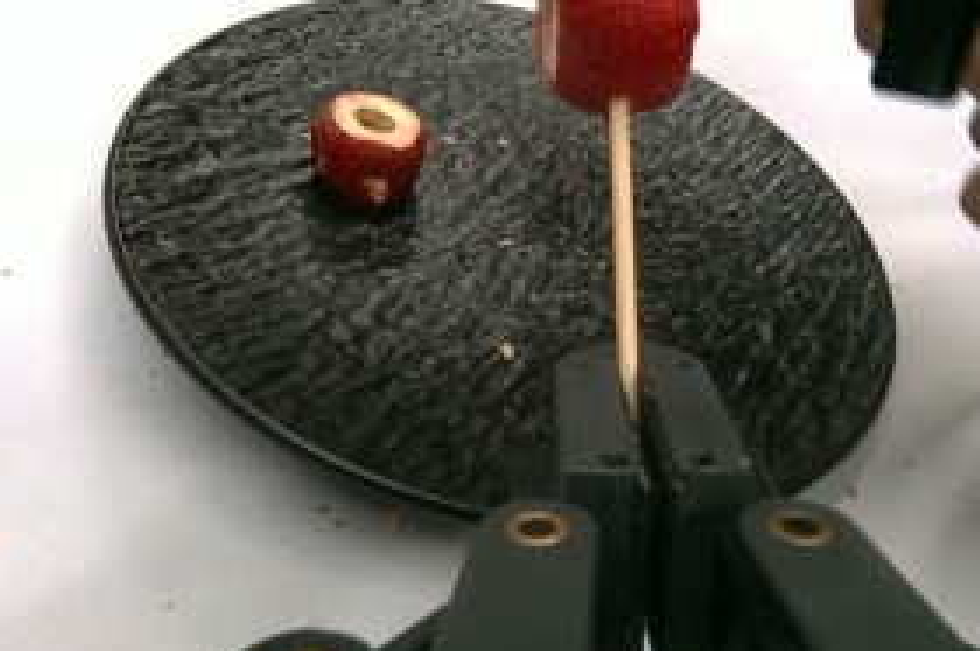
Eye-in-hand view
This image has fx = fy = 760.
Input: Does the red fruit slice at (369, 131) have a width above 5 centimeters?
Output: Nope.
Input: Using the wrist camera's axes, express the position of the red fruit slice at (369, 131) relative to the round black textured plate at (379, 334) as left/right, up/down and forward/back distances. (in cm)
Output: left: 0.7, up: 5.2, forward: 1.8
